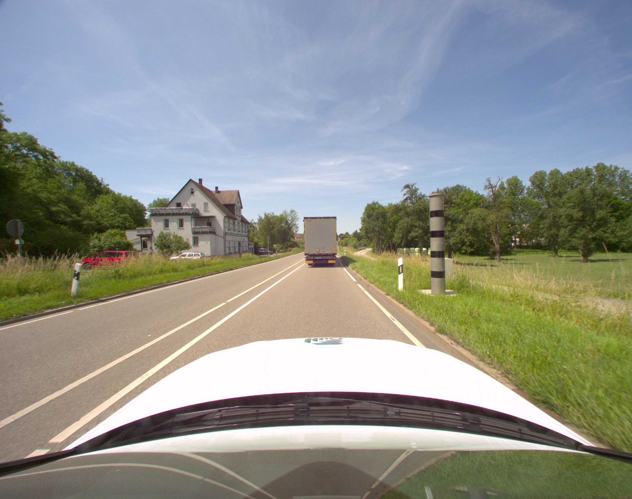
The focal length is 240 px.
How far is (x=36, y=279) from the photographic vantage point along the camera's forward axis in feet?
25.1

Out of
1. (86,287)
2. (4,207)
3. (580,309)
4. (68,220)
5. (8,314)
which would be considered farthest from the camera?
(68,220)

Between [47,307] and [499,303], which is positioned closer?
[499,303]

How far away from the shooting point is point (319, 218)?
18104mm

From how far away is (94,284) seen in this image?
912 cm

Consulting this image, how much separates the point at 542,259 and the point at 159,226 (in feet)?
234

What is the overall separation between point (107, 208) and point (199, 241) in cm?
4427

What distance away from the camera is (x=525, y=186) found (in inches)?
2741

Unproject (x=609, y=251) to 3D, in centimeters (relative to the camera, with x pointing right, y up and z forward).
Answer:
(7073, -70, 5792)

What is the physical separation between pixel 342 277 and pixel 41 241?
3248 cm

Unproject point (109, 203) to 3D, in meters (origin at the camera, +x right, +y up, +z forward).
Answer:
(-55.88, 11.71, 62.66)

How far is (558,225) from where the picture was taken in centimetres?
5077

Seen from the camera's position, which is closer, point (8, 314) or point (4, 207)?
point (8, 314)

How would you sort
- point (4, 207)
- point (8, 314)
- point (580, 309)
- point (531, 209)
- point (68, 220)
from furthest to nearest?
point (531, 209) > point (68, 220) > point (4, 207) > point (8, 314) > point (580, 309)

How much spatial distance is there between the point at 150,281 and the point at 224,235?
3383cm

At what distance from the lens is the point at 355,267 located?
15417 mm

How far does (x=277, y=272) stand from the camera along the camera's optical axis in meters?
15.3

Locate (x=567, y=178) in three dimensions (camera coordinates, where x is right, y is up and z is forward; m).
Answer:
(70.10, 19.49, 67.26)

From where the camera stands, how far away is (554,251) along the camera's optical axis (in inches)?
2407

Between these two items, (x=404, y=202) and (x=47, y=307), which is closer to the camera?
(x=47, y=307)

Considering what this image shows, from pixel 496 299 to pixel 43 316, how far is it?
11047mm

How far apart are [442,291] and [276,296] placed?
16.7 ft

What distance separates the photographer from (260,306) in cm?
632
